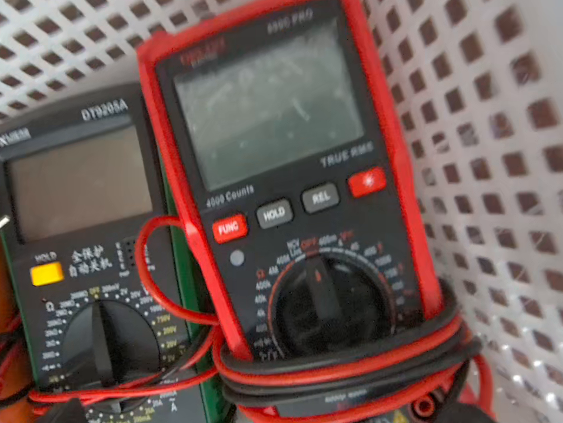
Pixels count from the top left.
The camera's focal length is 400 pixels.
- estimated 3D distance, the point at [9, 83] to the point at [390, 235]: 6 in
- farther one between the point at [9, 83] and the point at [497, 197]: The point at [9, 83]
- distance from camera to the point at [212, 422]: 6 in
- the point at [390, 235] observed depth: 5 in
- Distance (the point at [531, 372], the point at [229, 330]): 4 in
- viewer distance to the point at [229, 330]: 5 in
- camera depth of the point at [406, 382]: 5 in
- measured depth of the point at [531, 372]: 5 in
